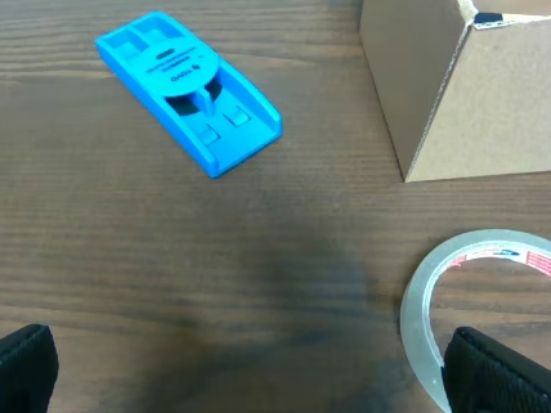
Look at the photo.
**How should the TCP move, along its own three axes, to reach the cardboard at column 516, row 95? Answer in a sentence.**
The arm brings its fingertips to the cardboard at column 516, row 95 by translating the gripper 11.5cm right, 3.5cm up and 10.7cm forward.

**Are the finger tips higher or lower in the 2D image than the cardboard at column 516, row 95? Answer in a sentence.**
The finger tips are lower in the 2D image.

